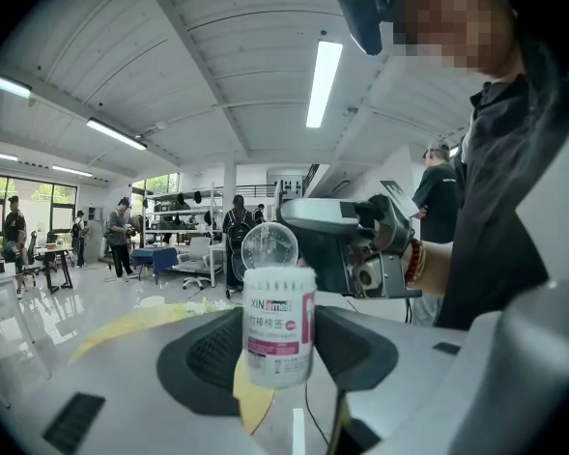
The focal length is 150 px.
In the real scene, pixel <210, 211> and pixel <291, 154> are separated by 2.18 metres, point to point.
The distance between the lens and pixel <154, 168> is 3.14 metres.
From the lens, pixel <198, 201> is about 2.63 metres away.
The distance between the camera and pixel <210, 211> comes out to 2.64 metres.
Looking at pixel <291, 154> and pixel <370, 255>, the camera sits closer to pixel <370, 255>.
